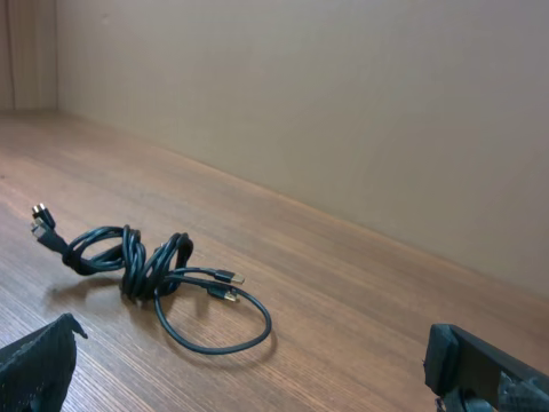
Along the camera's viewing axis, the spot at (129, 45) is 803 mm out.
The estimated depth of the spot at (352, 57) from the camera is 592 mm.
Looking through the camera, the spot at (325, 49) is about 609 mm away.
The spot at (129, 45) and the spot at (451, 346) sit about 890 mm from each other.
